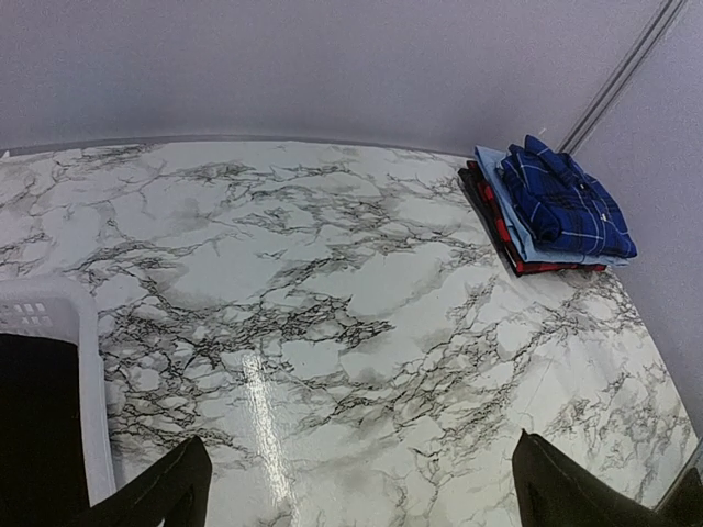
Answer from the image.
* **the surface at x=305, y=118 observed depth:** 21.1 inches
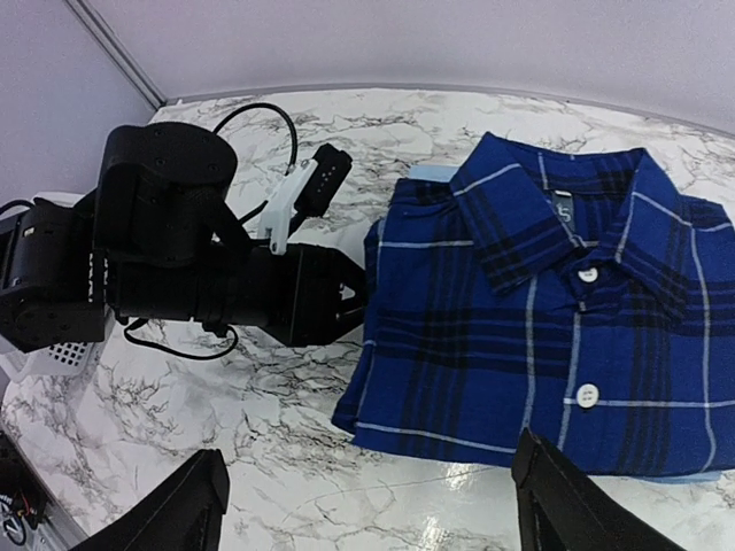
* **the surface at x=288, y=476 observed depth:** 12.5 inches
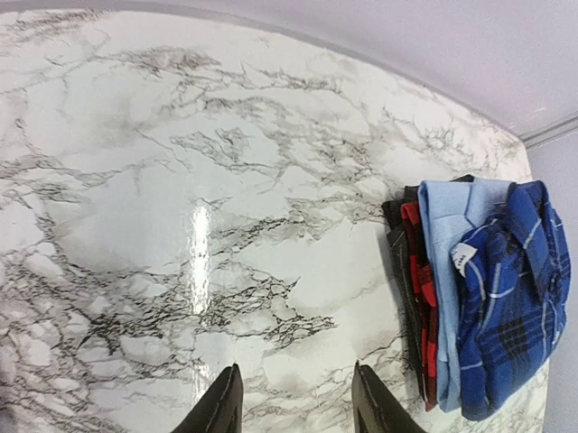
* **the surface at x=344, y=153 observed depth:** 12.3 inches
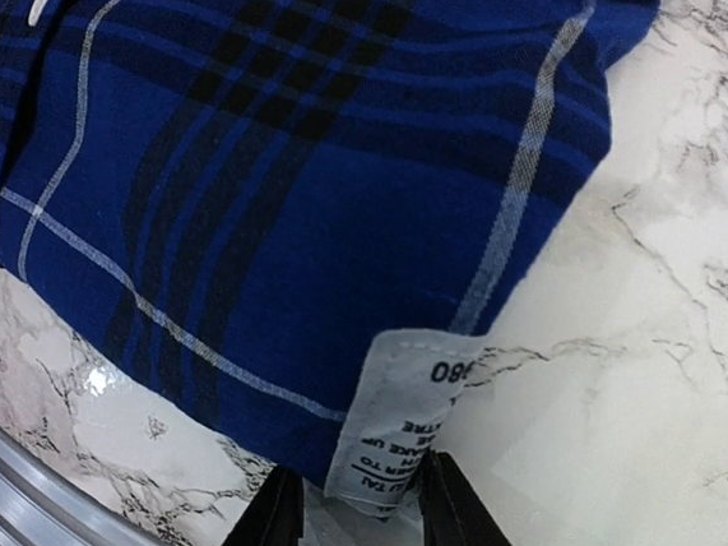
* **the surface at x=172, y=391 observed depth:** 3.3 inches
